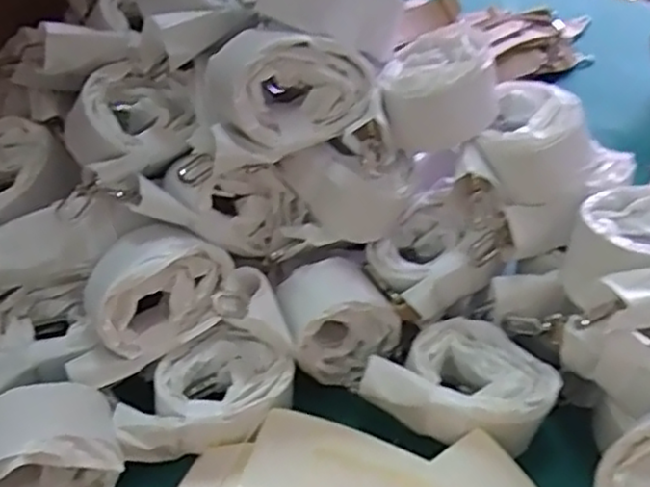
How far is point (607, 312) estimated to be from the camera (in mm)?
412

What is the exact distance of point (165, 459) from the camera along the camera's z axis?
0.439m

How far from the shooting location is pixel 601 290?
411 millimetres

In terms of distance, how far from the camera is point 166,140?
45.9 centimetres

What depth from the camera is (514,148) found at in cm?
43.3

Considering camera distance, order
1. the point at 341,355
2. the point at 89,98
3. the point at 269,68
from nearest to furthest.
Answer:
the point at 269,68 < the point at 89,98 < the point at 341,355

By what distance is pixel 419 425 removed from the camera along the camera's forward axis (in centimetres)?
44.7

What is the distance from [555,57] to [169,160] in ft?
1.990

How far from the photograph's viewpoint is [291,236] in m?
0.463

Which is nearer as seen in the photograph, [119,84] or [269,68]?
[269,68]

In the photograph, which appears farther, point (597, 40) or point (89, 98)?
point (597, 40)

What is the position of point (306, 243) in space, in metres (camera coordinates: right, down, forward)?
(-0.012, -0.001, 0.461)

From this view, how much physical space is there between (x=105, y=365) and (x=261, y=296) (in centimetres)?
10.5

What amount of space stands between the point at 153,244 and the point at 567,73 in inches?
27.30

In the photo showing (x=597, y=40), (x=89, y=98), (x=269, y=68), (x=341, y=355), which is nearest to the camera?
(x=269, y=68)

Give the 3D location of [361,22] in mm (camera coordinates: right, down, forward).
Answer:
(24, -142, 433)

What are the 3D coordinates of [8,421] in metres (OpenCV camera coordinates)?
(-0.190, 0.106, 0.414)

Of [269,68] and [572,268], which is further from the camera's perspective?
[572,268]

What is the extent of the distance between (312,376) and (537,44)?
23.32 inches

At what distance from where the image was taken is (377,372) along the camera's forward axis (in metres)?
0.438

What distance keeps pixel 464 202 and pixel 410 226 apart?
53 mm

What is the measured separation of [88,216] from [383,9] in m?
0.237

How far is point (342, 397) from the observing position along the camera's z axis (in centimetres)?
48.8
